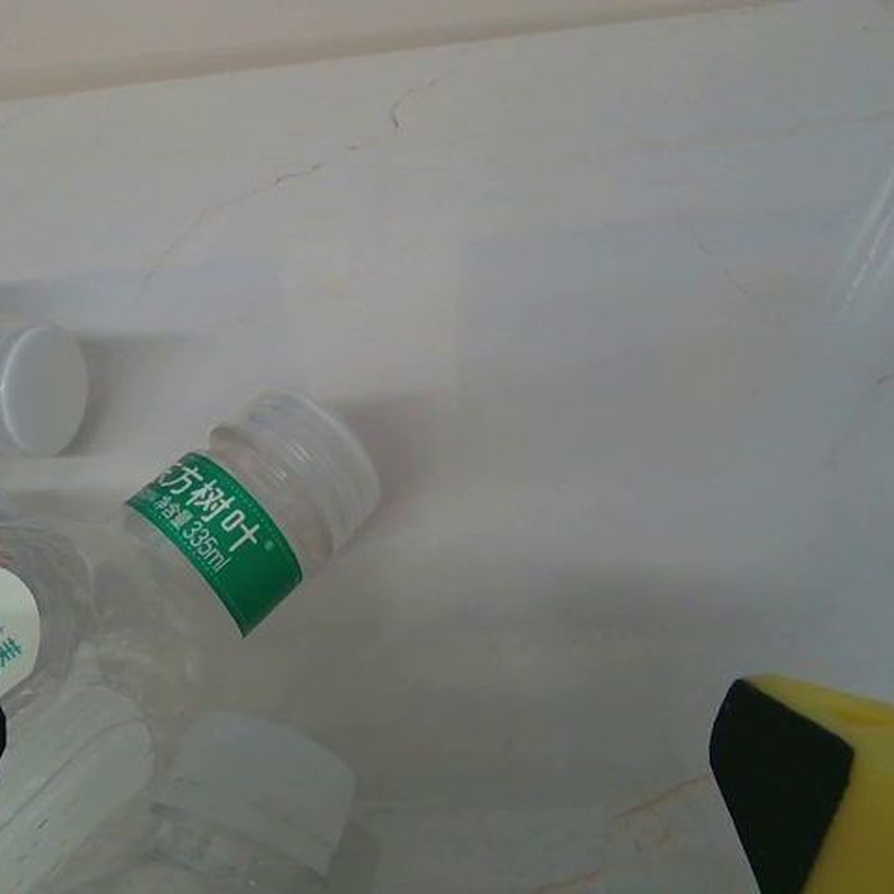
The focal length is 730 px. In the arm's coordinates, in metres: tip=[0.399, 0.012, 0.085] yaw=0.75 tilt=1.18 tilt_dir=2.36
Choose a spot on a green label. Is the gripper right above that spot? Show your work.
Green label: pixel (196, 503)
Spot straight below the gripper: (391, 844)
Gap right in the picture ≈ -0.036 m
Gap up in the picture ≈ 0.054 m
Picture right, in the arm's axes = (cos(yaw), sin(yaw)) = (cos(0.75), sin(0.75)) = (0.732, 0.682)
Picture up, in the arm's axes = (-sin(yaw), cos(yaw)) = (-0.682, 0.732)
Move = gap right × picture right + gap up × picture up = -0.036 × (0.732, 0.682) + 0.054 × (-0.682, 0.732) = (-0.063, 0.015) m
New position = tip + move = (0.399, 0.012) + (-0.063, 0.015) = (0.336, 0.027) m
Length of the move = √((-0.063)² + 0.015²) = 0.065 m
Lined up (within 0.02 m)? 0.065 ≥ 0.02, so no
